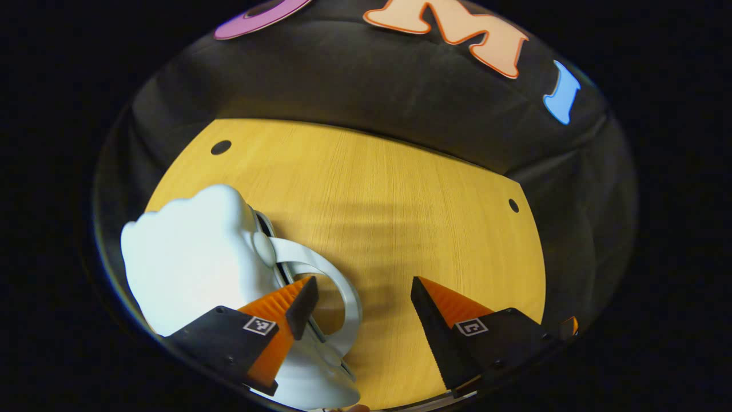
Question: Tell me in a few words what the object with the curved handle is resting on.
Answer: A wooden table

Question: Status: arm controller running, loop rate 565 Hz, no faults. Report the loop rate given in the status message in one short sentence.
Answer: The loop rate is 565 Hz.

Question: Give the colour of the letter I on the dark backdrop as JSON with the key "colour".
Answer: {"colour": "blue"}

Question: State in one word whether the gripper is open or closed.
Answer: Open

Question: Please tell me the depth of the looped handle at (341, 284) as seen from the camera. Give it in centimetres. Just the number.
Answer: 18.3

